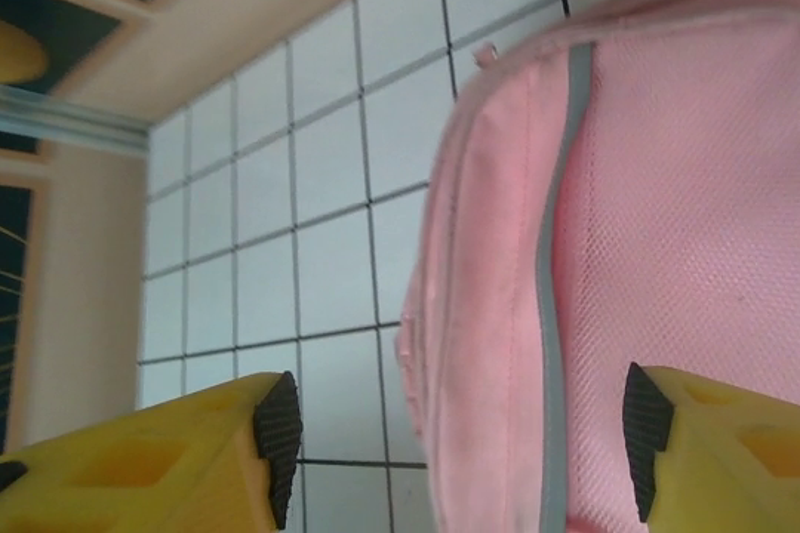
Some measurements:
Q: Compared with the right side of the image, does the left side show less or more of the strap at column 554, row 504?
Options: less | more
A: less
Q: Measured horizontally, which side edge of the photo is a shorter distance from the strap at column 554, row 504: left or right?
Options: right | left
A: right
